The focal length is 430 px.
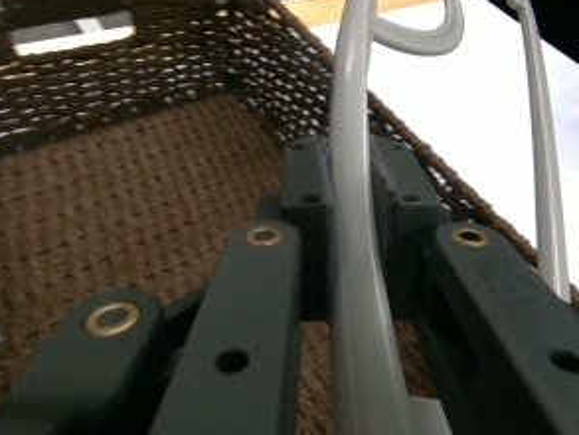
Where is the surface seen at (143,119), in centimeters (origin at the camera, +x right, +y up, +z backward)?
(-12.8, 8.6, -38.6)

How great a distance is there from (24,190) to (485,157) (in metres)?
0.424

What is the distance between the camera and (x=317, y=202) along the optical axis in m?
0.088

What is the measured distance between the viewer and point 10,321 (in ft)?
0.877

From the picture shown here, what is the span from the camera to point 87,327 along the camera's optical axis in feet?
0.209

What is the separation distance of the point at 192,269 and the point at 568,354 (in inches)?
10.85

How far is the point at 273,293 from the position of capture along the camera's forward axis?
66 mm

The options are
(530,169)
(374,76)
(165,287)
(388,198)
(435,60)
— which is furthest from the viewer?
(435,60)

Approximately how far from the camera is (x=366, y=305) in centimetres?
7.9

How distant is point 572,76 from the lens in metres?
0.608

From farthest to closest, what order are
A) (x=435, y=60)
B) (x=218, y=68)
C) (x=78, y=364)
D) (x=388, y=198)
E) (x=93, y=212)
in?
(x=435, y=60) > (x=218, y=68) > (x=93, y=212) > (x=388, y=198) > (x=78, y=364)

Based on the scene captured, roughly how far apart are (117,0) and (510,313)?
1.154 feet

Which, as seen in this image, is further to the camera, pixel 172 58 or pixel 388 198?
pixel 172 58

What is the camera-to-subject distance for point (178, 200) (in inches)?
13.43

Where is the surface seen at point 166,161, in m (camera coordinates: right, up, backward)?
(-0.101, 0.047, -0.364)

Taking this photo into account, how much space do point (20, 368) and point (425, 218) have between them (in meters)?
0.259

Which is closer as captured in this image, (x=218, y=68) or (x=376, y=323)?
(x=376, y=323)

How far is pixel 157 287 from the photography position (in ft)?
0.965

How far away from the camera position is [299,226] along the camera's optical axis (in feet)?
0.288

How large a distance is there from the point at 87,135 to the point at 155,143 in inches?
2.08

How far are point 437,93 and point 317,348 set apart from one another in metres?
0.360

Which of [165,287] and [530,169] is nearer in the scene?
[165,287]

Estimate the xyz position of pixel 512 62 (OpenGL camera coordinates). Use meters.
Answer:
(0.323, 0.224, -0.594)
